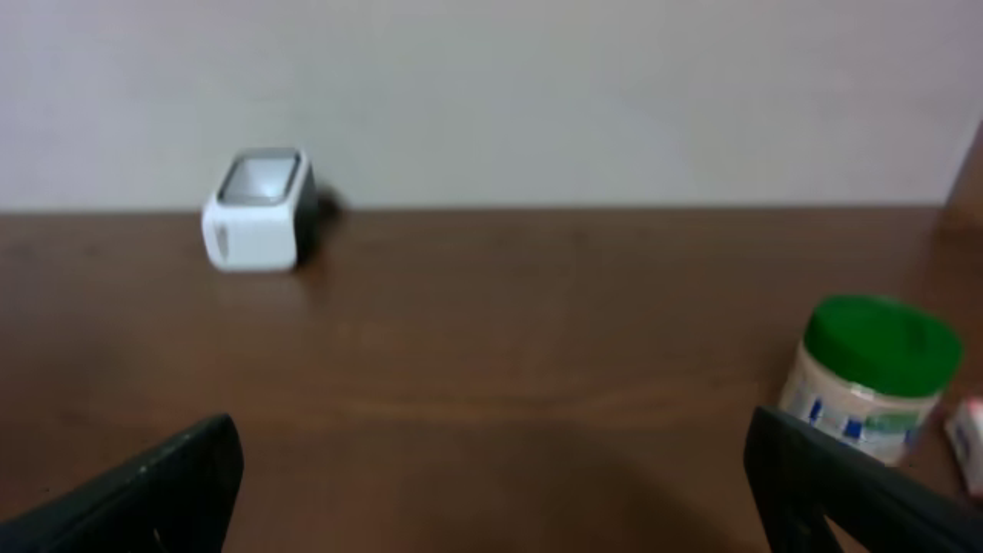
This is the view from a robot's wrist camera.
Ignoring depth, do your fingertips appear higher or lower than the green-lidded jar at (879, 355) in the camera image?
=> lower
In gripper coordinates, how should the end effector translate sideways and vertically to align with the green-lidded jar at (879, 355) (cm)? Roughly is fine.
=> right by 20 cm and down by 7 cm
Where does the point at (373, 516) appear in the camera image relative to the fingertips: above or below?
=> below
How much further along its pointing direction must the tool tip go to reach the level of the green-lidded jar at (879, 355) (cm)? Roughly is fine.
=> 14 cm
